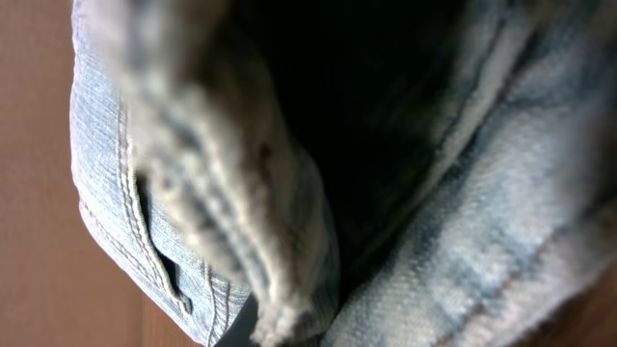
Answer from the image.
Along the camera's viewing axis, the surface at x=39, y=134 is 25.4 centimeters out.
The surface at x=14, y=142 lies at roughly 24.5 centimeters from the camera.
Seen from the camera, the surface at x=33, y=331 lies at a depth of 31.3 centimeters.
As the crow flies, the surface at x=39, y=134 to the surface at x=17, y=70 is 5.0 centimeters.
Between the surface at x=141, y=319 and the surface at x=17, y=70, the more distant from the lens is the surface at x=141, y=319.
The 3D distance between the surface at x=50, y=138 and the surface at x=14, y=142 comes to 2.2 centimeters.
The distance from the camera to the surface at x=50, y=138 is 26.0 centimeters.
